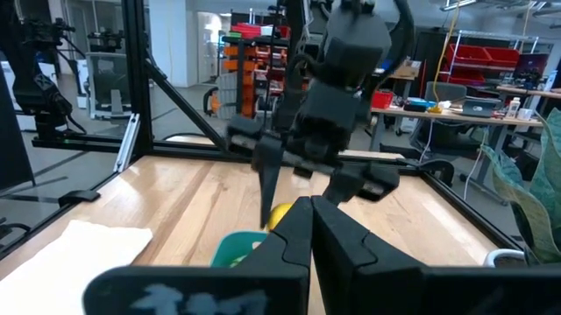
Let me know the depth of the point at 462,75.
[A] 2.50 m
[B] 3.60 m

[B]

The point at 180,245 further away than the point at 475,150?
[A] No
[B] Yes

[A]

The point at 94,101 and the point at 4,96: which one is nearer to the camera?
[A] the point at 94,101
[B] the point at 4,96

[B]

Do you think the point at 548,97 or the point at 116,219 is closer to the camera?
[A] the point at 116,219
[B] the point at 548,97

[A]

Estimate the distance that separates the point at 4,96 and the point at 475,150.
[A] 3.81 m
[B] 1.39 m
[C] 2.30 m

[A]

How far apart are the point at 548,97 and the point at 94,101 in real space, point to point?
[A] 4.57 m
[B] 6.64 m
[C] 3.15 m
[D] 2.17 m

[A]

